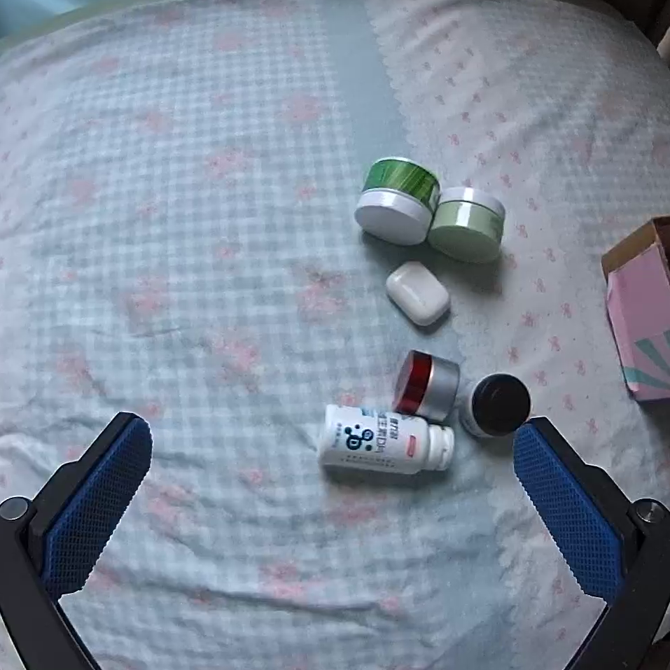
Should someone behind the camera, looking the same way, grab the cardboard box near (662, 365) with their left or right hand if they want to reach across their body?
Answer:
left
Is the left half of the image free of the part of the cardboard box near (662, 365)?
Answer:
yes
